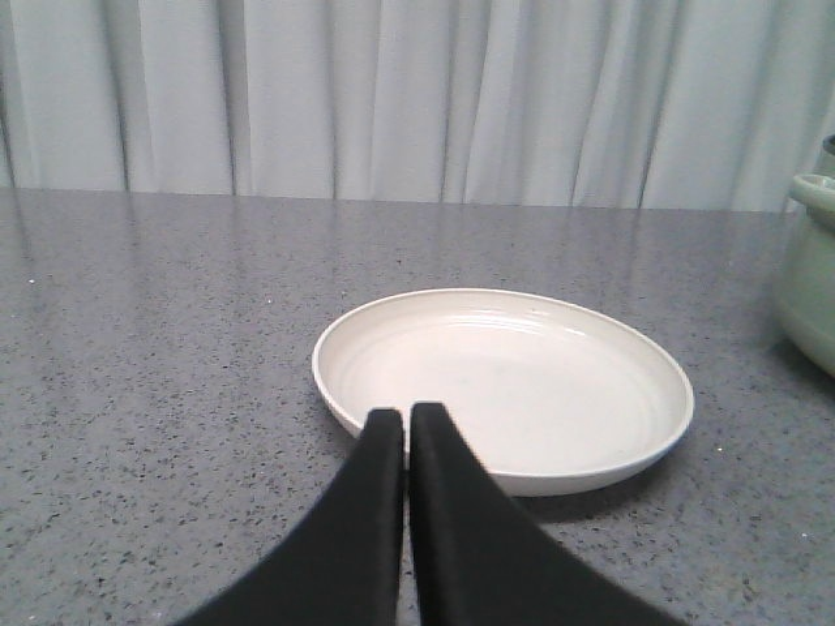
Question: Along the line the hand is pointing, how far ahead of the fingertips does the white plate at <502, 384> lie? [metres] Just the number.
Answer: 0.220

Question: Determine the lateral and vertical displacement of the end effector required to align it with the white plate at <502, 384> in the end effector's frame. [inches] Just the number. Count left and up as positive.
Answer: -2.4, -4.6

